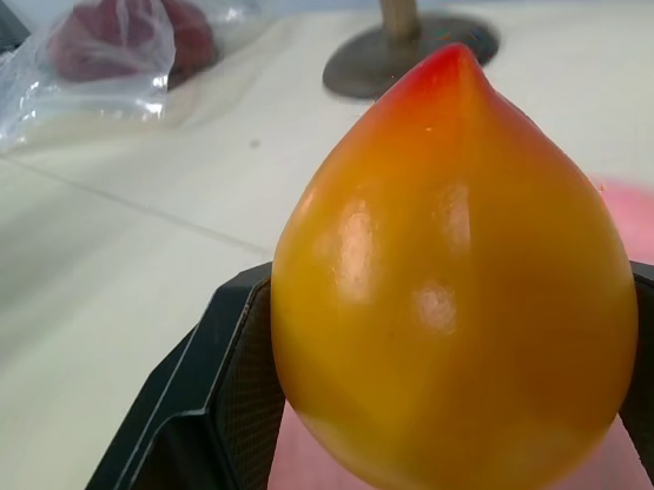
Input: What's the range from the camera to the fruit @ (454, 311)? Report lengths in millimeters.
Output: 62 mm
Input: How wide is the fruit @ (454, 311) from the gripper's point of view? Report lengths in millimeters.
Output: 59 mm
